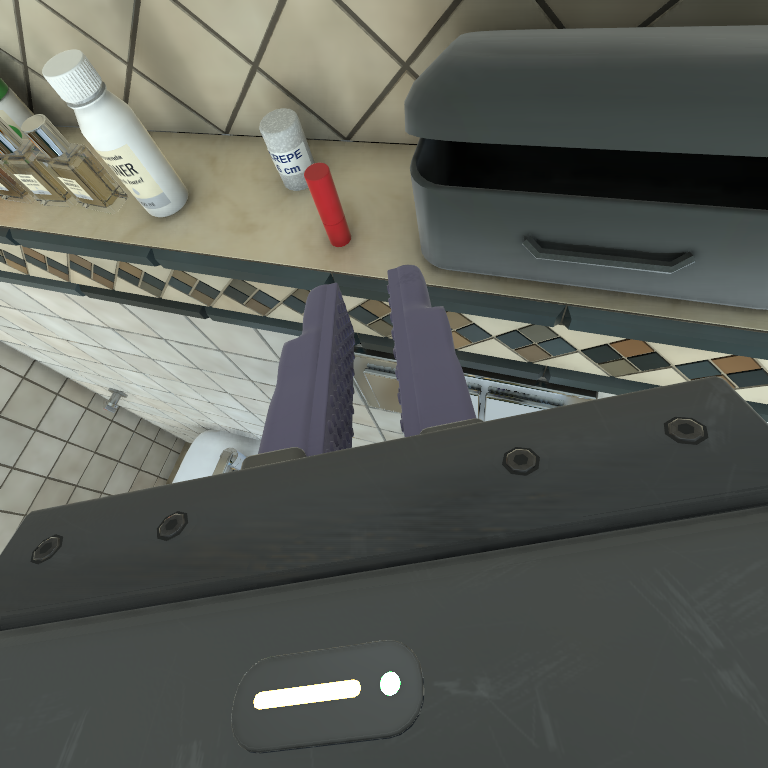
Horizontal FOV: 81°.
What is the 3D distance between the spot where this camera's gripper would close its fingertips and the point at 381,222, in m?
0.279

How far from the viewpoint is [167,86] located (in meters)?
0.461

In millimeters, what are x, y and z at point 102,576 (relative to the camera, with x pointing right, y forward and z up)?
(-39, 62, -26)

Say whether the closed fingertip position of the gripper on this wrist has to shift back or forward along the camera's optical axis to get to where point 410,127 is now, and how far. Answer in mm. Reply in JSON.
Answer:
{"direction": "forward", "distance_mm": 119}

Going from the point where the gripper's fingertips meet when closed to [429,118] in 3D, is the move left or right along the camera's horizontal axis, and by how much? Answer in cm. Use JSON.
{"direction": "right", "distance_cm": 3.1}

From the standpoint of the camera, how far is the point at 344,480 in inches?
2.54

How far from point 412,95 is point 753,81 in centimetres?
16.5

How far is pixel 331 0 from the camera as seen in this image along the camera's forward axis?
0.345 m

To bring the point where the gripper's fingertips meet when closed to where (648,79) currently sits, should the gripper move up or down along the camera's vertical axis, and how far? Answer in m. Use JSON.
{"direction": "up", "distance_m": 0.122}

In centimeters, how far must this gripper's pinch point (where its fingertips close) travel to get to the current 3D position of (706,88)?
20.4

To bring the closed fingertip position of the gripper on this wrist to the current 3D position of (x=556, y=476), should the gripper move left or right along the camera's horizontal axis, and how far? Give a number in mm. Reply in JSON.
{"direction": "right", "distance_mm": 26}

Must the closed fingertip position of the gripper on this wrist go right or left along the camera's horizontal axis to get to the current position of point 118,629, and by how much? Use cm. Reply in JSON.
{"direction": "left", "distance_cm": 2.7}

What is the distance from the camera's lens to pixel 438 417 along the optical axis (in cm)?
8.7

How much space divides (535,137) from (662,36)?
93mm

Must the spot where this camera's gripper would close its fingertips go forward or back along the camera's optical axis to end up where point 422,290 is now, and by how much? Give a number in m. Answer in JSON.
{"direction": "back", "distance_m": 0.022}

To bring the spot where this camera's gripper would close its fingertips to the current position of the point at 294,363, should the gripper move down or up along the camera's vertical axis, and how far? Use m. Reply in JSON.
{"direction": "down", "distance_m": 0.022}

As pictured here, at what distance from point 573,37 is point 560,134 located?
0.246 feet

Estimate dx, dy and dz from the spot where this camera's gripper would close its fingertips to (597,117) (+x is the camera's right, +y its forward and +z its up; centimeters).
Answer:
(11.3, 7.9, 10.8)

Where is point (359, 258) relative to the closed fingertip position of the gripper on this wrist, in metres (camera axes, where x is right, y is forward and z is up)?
(-0.016, 0.240, 0.081)

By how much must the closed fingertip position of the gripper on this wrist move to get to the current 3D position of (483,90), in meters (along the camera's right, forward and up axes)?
(0.058, 0.092, 0.130)
